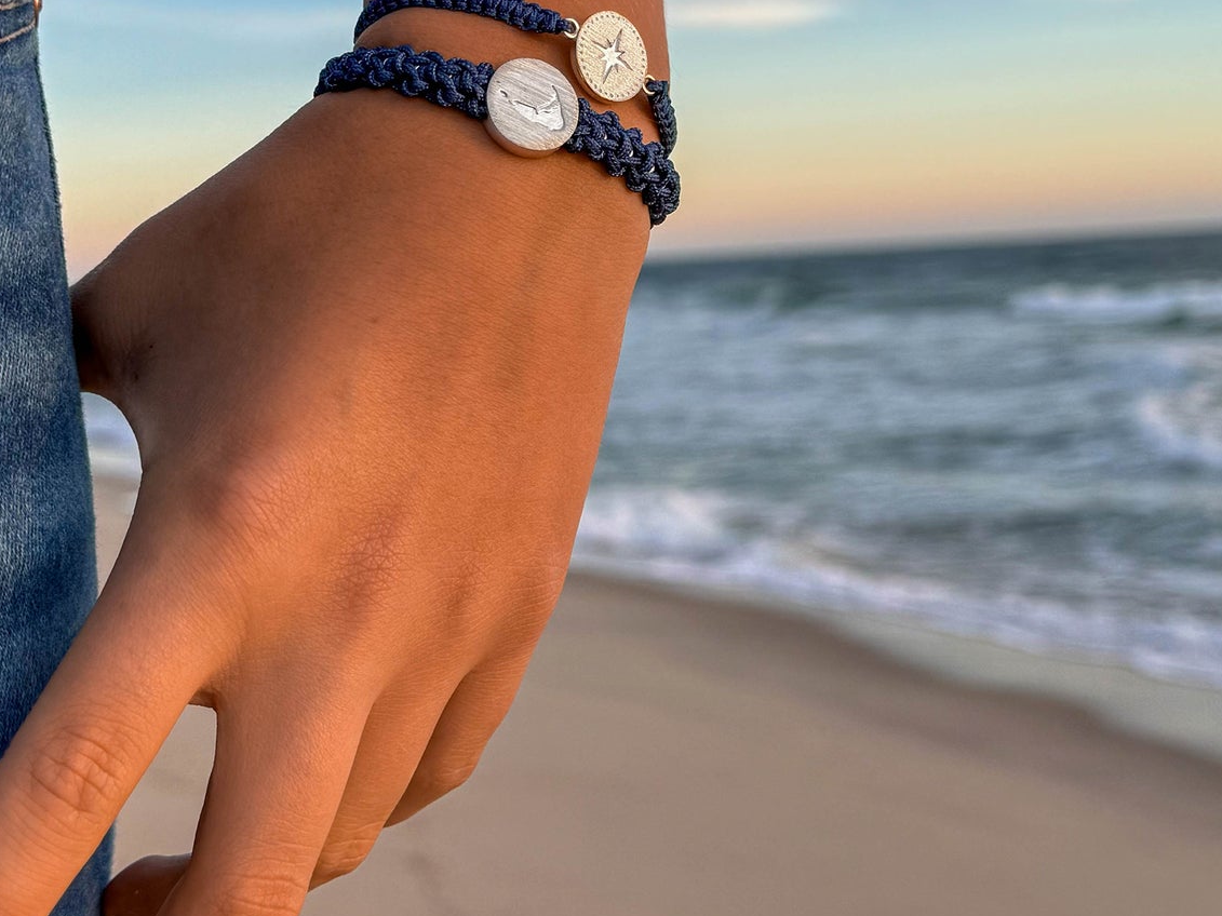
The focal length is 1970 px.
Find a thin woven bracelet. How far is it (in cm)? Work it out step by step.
Pixel: (515, 112)
Edge pixels: (344, 53), (677, 175)
Span in the image = sqrt((677 - 344)**2 + (175 - 53)**2) = 355 px
Physical span ~ 6.0 cm
Distance = focal length * physical span / span in the image = 1970 * 6.0 / 355 = 33.3 cm
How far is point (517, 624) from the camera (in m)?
0.325
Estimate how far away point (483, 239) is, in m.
0.319
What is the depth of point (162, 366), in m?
0.315
